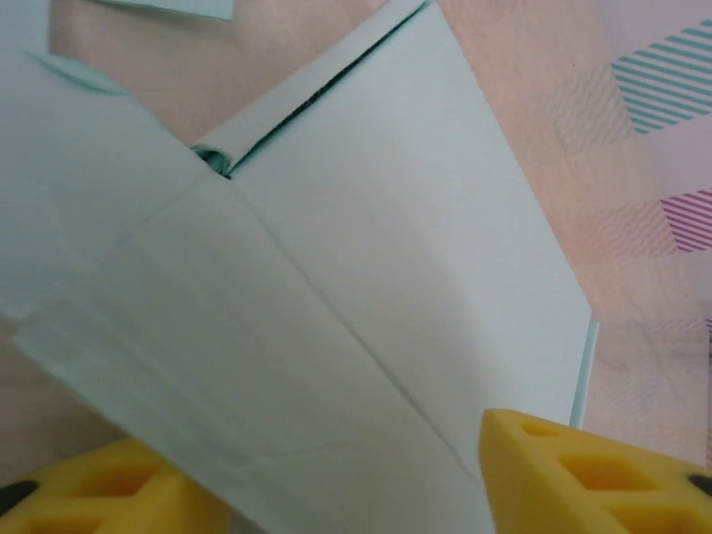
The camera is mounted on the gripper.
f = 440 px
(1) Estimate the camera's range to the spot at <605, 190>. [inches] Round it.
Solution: around 14 in
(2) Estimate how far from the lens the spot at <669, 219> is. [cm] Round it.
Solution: around 51 cm
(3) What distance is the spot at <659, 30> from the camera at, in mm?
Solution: around 391 mm
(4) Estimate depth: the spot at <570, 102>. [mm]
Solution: around 324 mm
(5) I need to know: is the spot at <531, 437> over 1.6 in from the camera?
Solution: yes
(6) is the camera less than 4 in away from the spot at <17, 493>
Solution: yes
